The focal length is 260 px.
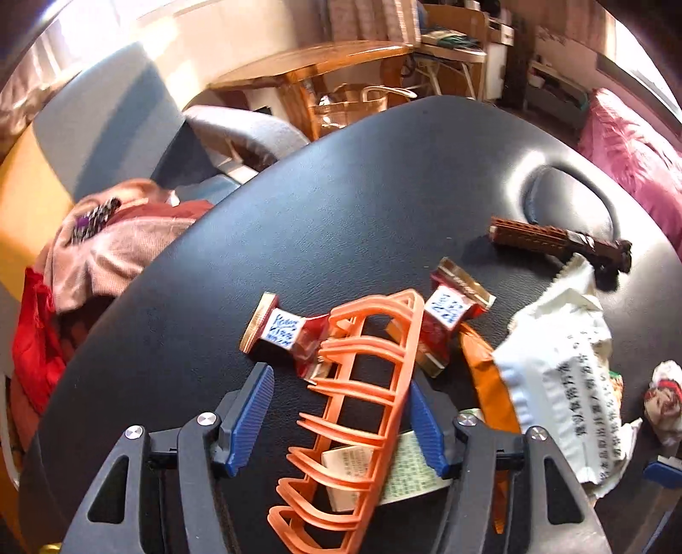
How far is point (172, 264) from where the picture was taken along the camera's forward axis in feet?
0.675

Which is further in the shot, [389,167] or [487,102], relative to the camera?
[487,102]

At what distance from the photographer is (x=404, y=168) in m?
0.215

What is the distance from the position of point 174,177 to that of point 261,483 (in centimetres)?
72.8

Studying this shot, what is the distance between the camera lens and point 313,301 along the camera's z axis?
166mm

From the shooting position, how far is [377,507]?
103 mm

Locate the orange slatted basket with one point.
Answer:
(362, 401)

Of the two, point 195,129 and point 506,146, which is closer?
point 506,146

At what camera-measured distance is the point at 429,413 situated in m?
0.080

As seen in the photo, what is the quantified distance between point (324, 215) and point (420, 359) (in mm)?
130

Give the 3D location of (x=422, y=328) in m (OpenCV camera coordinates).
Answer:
(0.045, 0.016, 0.129)

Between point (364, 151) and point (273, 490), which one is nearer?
point (273, 490)

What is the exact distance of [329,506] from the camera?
10.6 cm

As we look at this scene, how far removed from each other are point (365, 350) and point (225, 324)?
10.5 centimetres

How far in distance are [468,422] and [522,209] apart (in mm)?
197

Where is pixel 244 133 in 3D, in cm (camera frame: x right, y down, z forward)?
(-14.0, -25.3, 33.0)

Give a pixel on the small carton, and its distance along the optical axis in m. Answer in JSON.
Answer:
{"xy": [415, 468], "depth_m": 0.086}

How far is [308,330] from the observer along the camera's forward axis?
0.448 ft

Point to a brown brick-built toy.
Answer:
(559,245)

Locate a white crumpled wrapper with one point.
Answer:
(559, 367)

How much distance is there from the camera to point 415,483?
0.083 metres
